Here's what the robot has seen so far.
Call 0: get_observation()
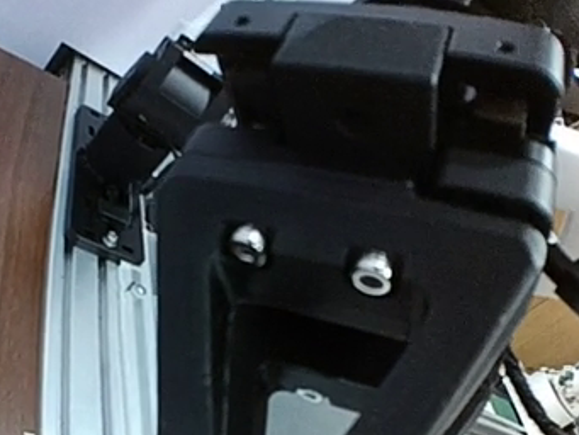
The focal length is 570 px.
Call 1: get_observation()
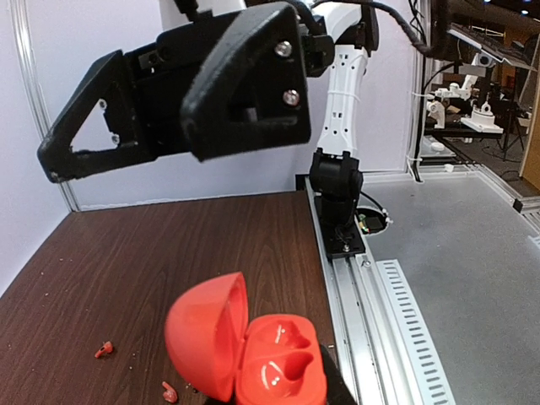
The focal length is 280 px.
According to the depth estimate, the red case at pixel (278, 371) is 5.8 centimeters from the camera.
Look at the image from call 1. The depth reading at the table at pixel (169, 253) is 51.7 centimeters.
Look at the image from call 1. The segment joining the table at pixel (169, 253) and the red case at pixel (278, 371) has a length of 50.7 centimeters.
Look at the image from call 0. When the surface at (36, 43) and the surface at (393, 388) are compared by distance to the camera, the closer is the surface at (393, 388).
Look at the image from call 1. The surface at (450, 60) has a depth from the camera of 53.2 centimeters.
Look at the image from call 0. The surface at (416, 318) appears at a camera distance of 8.6 centimeters.
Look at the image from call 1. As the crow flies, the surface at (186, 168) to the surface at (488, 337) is 72.5 centimeters.
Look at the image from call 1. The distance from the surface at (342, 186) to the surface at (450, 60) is 46.1 centimeters.
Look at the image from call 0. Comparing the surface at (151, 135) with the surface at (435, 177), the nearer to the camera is the surface at (435, 177).
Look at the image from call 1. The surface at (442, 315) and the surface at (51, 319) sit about 64.6 centimeters from each other.
